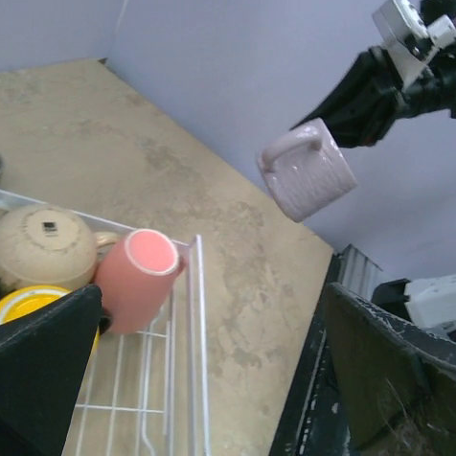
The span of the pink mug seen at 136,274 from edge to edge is 7.3cm.
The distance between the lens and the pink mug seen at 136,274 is 34.8cm.
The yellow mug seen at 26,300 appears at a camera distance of 29.4cm.
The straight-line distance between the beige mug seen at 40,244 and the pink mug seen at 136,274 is 8.7cm.
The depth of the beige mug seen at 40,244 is 32.5cm.
